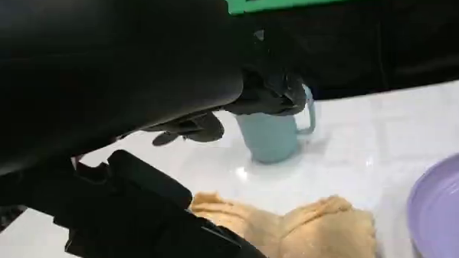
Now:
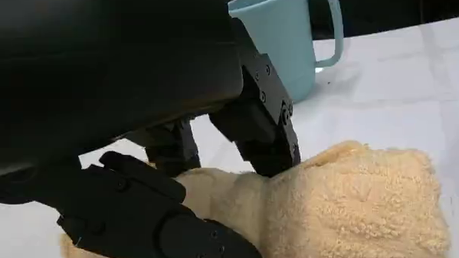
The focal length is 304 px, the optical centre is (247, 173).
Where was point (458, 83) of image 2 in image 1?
[393, 149]
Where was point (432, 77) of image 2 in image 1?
[377, 143]
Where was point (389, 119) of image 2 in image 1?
[348, 175]
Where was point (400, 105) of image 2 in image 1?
[355, 164]
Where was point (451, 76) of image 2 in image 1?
[389, 142]
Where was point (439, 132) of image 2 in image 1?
[378, 186]
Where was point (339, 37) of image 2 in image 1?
[313, 111]
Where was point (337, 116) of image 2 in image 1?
[313, 171]
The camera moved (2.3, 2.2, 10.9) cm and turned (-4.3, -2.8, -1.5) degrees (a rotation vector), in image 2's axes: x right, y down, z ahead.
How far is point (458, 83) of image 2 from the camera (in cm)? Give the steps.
Same point in image 1: (393, 149)
Lens distortion: small
Without the rotation = (393, 149) rotated by (4.3, 2.8, 1.5) degrees = (414, 129)
Shift in y = 129 - 83 = 46 px
Pixels from centre = 129 - 173 = -44 px
Depth = (focal length * move down - pixels from centre * move ahead) / shift = (304 * 2.2 - (-44) * 10.9) / 46 = (668.8 - (-479.6)) / 46 = 1148.4 / 46 = 25.0 cm
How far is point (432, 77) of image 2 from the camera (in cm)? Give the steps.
Same point in image 1: (377, 143)
Lens distortion: small
Without the rotation = (377, 143) rotated by (4.3, 2.8, 1.5) degrees = (397, 123)
Shift in y = 123 - 77 = 46 px
Pixels from centre = 123 - 173 = -50 px
Depth = (focal length * move down - pixels from centre * move ahead) / shift = (304 * 2.2 - (-50) * 10.9) / 46 = (668.8 - (-545)) / 46 = 1213.8 / 46 = 26.4 cm
